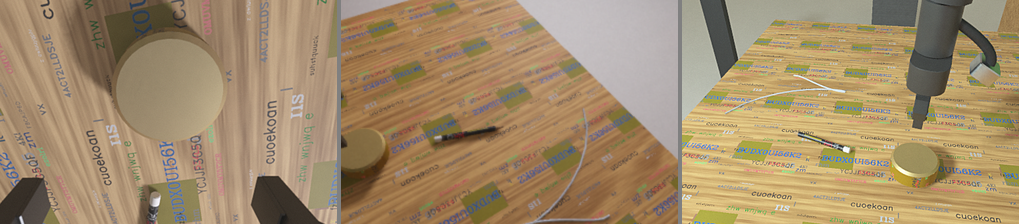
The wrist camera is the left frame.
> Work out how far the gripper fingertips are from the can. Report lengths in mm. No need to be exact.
Approximately 97 mm.
